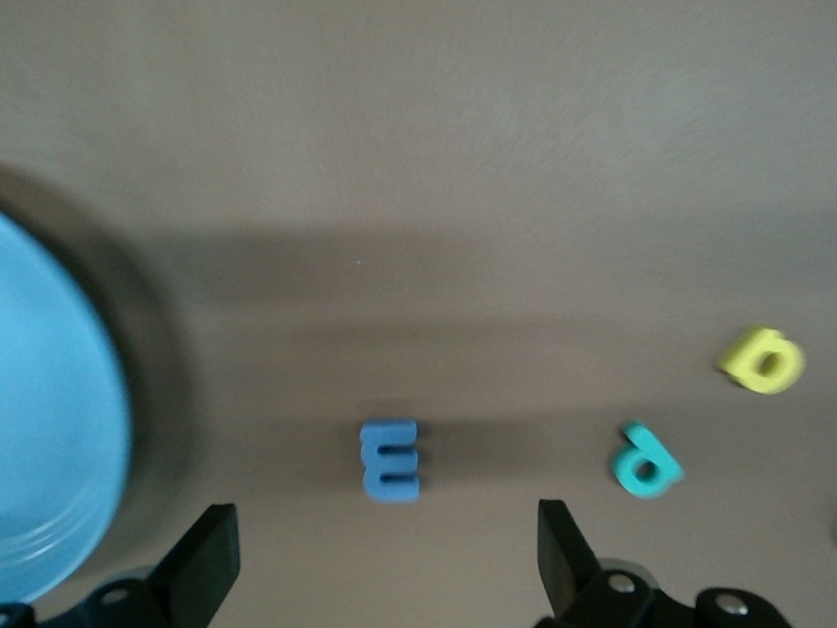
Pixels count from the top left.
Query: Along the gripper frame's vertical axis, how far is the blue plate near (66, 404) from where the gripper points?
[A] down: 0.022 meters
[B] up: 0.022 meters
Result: [B] up: 0.022 meters
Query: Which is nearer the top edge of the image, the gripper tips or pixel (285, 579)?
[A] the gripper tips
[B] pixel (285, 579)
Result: [A] the gripper tips
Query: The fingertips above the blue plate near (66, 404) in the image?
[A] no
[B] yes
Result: [A] no
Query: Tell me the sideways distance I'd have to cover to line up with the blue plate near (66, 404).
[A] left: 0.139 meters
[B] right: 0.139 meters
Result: [A] left: 0.139 meters
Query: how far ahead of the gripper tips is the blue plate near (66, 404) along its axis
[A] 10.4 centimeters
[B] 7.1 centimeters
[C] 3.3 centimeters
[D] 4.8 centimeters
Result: [D] 4.8 centimeters
